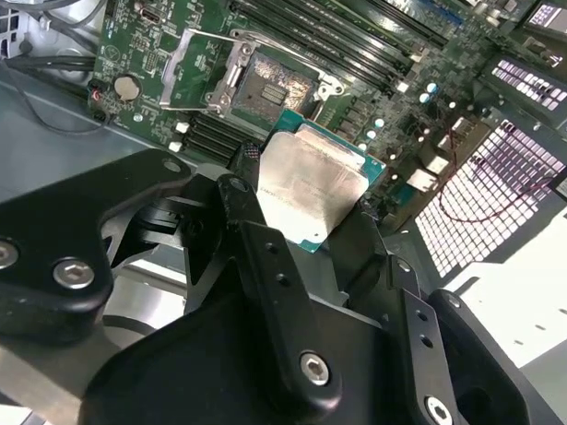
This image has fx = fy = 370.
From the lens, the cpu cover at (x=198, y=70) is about 29.8 cm away.
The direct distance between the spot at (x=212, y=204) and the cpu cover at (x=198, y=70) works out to 22.7 cm.
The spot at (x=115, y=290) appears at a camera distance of 39.3 cm.
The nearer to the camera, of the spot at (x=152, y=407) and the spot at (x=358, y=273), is the spot at (x=152, y=407).
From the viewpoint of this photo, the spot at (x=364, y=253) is 12.9 cm away.
